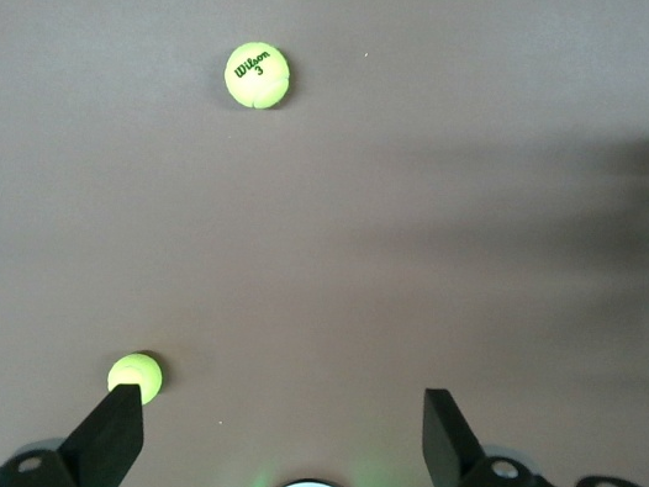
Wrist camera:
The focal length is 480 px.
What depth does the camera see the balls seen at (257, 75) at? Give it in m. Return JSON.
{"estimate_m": 0.486}
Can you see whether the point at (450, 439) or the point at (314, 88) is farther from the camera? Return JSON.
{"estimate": "point at (314, 88)"}
